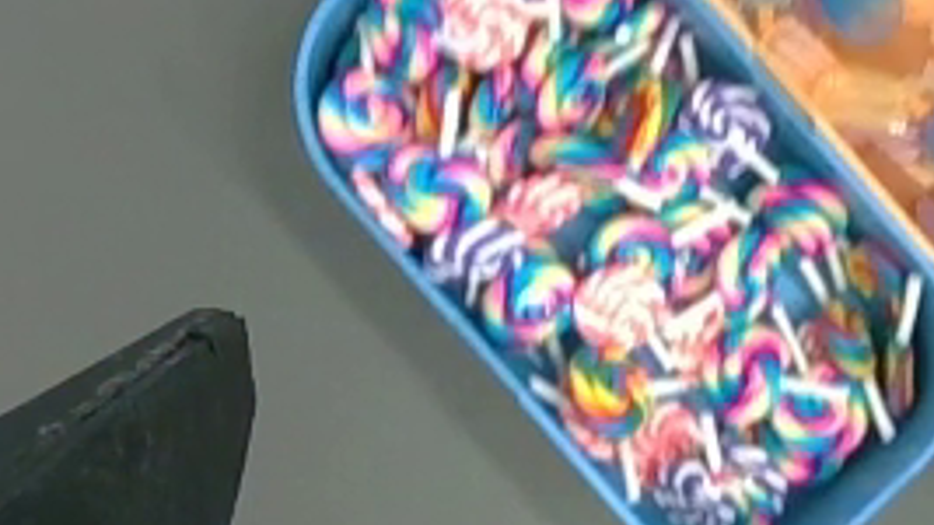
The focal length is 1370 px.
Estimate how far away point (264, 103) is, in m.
0.379
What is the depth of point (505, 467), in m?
0.380
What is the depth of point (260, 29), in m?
0.381
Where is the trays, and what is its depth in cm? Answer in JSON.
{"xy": [313, 75], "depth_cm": 34.9}
